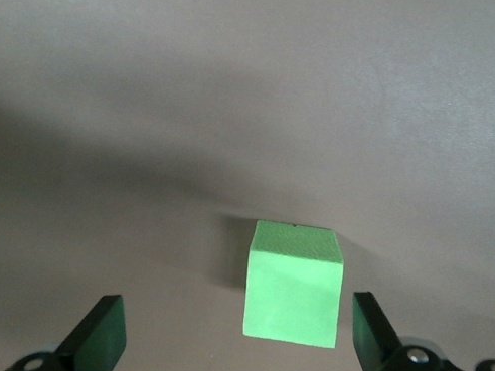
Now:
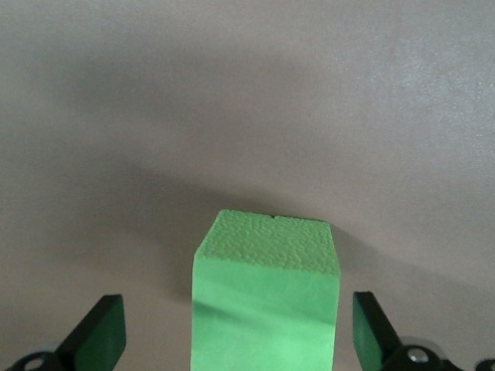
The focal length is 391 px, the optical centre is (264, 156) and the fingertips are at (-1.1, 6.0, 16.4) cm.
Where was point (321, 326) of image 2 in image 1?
[330, 296]
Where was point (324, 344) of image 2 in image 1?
[332, 308]
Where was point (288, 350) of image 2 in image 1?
[308, 312]
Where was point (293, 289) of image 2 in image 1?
[313, 271]
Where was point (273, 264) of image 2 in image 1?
[301, 256]
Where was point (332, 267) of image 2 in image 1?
[338, 258]
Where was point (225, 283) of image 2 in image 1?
[270, 267]
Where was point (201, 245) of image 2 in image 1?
[252, 243]
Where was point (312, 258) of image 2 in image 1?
[325, 253]
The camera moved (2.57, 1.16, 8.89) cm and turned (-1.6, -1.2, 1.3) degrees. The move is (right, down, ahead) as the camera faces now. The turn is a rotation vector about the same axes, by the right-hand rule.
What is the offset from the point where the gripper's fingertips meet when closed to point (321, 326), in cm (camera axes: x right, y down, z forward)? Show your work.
In image 1: (330, 296)
Lens distortion: small
Corrected for the turn = (330, 296) rotated by (1.6, 1.2, -1.3) degrees = (341, 283)
Disparity in y = 283 - 326 = -43 px
Pixels from centre = 283 - 156 = 127 px
Depth = (focal length · move down - pixels from centre · move ahead) / disparity = (391 · 1.16 - 127 · 8.89) / (-43) = (453.56 - 1129.03) / (-43) = -675.47 / (-43) = 15.7 cm
Right of the camera = (x - centre x) · depth / focal length = (321 - 264) · 15.7 / 391 = 2.3 cm
Down from the camera = (y - centre y) · depth / focal length = (326 - 156) · 15.7 / 391 = 6.8 cm
Offset = (right, down, depth) - fingertips = (2.3, 6.8, 15.7) - (-1.1, 6.0, 16.4) = (3.4, 0.8, -0.7) cm
Between the fingers? maybe
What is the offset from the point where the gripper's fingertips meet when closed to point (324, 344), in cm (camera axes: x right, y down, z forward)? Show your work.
In image 1: (332, 308)
Lens distortion: small
Corrected for the turn = (332, 308) rotated by (1.6, 1.2, -1.3) degrees = (343, 294)
Disparity in y = 294 - 344 = -50 px
Pixels from centre = 294 - 156 = 138 px
Depth = (focal length · move down - pixels from centre · move ahead) / disparity = (391 · 1.16 - 138 · 8.89) / (-50) = (453.56 - 1226.82) / (-50) = -773.26 / (-50) = 15.5 cm
Right of the camera = (x - centre x) · depth / focal length = (324 - 264) · 15.5 / 391 = 2.4 cm
Down from the camera = (y - centre y) · depth / focal length = (344 - 156) · 15.5 / 391 = 7.5 cm
Offset = (right, down, depth) - fingertips = (2.4, 7.5, 15.5) - (-1.1, 6.0, 16.4) = (3.5, 1.5, -0.9) cm
Between the fingers? maybe
